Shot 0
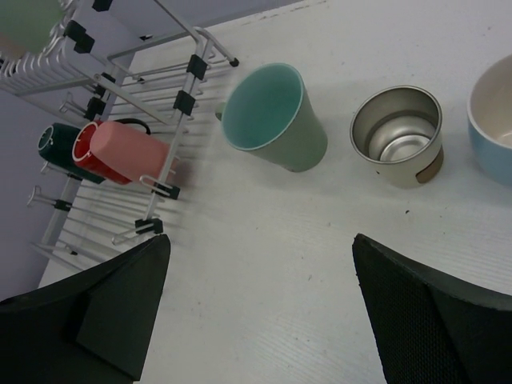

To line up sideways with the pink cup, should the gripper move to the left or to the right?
left
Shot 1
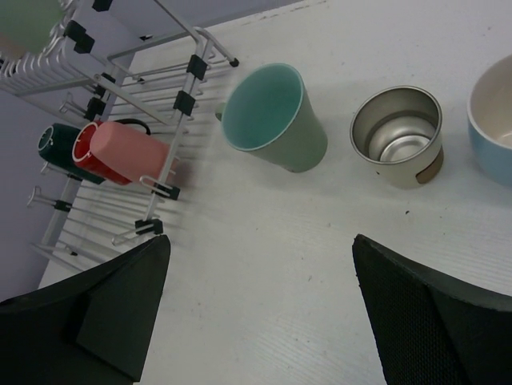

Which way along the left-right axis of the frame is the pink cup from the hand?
left
